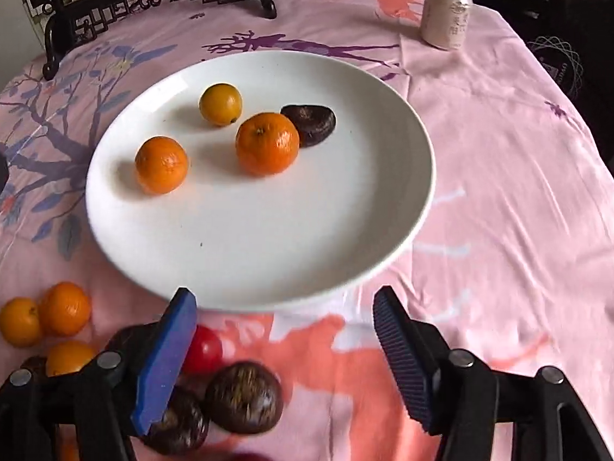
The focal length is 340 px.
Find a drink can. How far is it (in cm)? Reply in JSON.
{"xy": [447, 0], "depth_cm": 32.4}
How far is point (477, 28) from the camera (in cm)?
42.2
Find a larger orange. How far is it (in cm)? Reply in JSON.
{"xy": [66, 308], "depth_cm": 16.8}
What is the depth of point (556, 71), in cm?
83.9
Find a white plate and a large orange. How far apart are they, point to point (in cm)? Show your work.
White plate: pixel (296, 236), depth: about 21.7 cm
Large orange: pixel (265, 145), depth: about 22.5 cm
Gap in the image plane: about 6.4 cm
Depth gap = 22.5 - 21.7 = 0.8 cm
Distance = sqrt(gap in the image plane^2 + depth gap^2) = sqrt(6.4^2 + 0.8^2) = 6.4 cm
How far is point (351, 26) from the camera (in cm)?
41.5
